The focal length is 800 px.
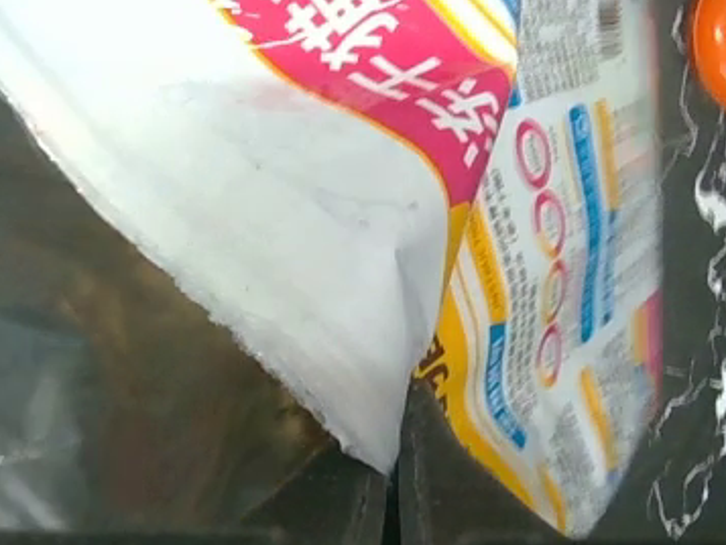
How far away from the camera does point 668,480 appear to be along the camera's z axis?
0.464 metres

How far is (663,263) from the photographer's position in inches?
17.25

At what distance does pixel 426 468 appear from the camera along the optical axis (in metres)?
0.098

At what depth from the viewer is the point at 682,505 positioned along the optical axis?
467 mm

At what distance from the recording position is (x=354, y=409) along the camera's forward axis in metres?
0.112

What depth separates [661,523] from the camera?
469 mm

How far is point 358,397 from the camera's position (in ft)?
0.366
